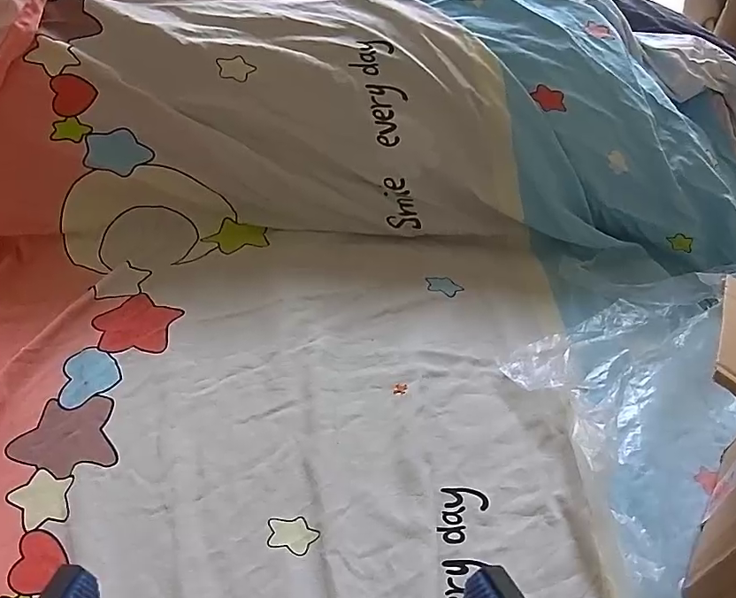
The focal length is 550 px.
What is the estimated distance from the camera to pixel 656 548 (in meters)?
0.324

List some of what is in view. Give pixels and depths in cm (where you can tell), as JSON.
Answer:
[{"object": "bunched duvet", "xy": [277, 118], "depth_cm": 47.7}, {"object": "crinkled clear plastic bag", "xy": [631, 391]}]

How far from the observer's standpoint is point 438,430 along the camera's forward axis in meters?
0.384

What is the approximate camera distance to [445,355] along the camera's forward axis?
0.440 meters

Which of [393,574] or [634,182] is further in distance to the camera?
[634,182]

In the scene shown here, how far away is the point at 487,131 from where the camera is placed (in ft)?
1.624

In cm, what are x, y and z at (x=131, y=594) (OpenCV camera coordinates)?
(-14.1, 17.4, 26.9)

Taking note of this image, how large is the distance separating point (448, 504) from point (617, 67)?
48.0cm

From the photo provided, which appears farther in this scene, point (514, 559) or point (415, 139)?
point (415, 139)

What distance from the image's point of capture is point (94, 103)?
451 millimetres

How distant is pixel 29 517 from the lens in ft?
0.973

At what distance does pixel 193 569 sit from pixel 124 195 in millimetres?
378

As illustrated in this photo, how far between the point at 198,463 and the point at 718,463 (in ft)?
1.411

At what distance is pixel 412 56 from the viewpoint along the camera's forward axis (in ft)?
1.592

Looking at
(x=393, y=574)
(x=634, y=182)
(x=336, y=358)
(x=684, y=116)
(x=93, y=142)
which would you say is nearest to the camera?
(x=393, y=574)

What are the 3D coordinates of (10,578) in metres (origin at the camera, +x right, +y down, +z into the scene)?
(-0.231, 0.172, 0.260)

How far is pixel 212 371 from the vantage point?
1.337ft

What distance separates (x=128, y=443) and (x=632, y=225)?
537 millimetres
